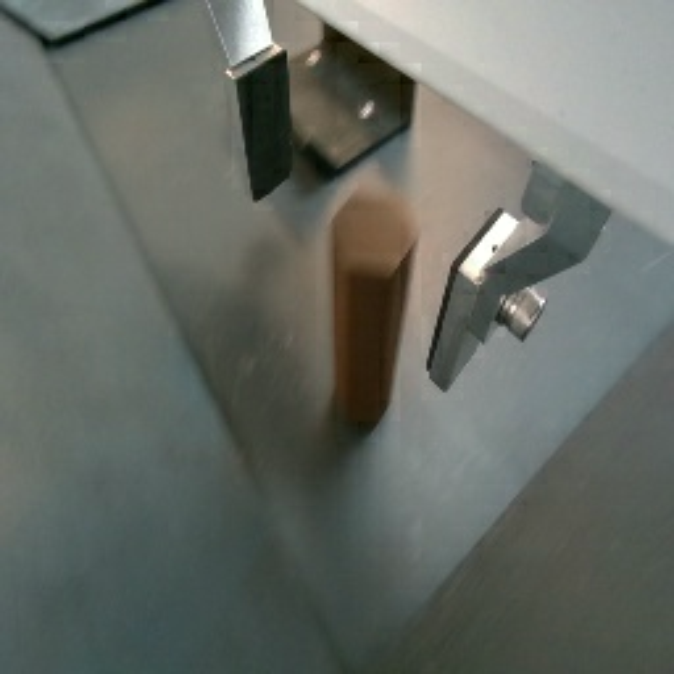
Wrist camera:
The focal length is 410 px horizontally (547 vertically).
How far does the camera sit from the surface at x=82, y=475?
15.6 cm
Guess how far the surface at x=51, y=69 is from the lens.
37.3 cm
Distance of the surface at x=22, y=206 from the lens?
23.3 cm
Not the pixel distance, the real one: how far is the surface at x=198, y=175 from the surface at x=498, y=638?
29.9 cm
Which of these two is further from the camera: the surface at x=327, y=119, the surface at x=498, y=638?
the surface at x=327, y=119
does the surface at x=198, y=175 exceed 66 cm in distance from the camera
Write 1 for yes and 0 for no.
0
